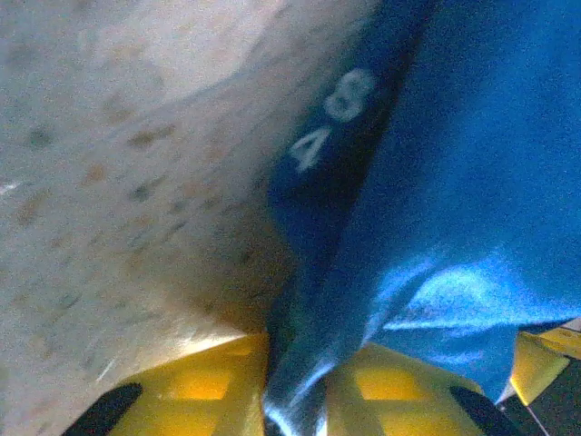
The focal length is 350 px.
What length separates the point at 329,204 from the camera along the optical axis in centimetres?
6.8

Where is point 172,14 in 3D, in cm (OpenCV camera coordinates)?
(-1.4, -2.3, 4.0)

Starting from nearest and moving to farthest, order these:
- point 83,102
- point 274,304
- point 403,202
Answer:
point 83,102
point 403,202
point 274,304

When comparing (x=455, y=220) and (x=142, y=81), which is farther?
(x=455, y=220)

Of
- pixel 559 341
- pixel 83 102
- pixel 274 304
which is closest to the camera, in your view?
pixel 83 102

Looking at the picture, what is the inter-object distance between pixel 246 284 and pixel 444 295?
0.155 feet

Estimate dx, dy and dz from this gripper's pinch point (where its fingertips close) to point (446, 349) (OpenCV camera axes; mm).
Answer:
(50, 9, 23)

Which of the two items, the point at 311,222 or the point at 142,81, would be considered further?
the point at 311,222

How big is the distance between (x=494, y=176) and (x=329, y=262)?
40mm

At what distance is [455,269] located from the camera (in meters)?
0.081

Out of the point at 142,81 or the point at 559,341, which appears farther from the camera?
the point at 559,341

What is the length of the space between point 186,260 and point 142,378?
25 mm

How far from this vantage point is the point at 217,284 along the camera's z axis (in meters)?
0.070

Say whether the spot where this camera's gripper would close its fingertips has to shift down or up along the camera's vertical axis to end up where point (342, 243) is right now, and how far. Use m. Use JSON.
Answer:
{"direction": "up", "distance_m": 0.029}

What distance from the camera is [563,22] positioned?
62 millimetres

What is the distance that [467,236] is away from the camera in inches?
3.06

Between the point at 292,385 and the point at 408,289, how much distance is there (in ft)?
0.101

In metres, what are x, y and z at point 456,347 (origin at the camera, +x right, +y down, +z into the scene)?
(0.057, 0.044, 0.120)

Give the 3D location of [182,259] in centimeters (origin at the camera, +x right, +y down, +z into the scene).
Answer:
(-1.9, 0.7, 6.2)

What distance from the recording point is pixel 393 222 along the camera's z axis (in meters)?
0.062

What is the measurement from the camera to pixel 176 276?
0.063 metres

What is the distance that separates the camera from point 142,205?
52 mm

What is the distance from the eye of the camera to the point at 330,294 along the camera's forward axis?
0.066m

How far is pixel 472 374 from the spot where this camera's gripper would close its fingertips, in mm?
89

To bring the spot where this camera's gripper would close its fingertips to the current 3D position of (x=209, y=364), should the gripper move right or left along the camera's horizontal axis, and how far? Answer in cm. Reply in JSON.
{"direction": "left", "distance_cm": 1.8}

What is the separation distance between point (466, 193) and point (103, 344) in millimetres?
75
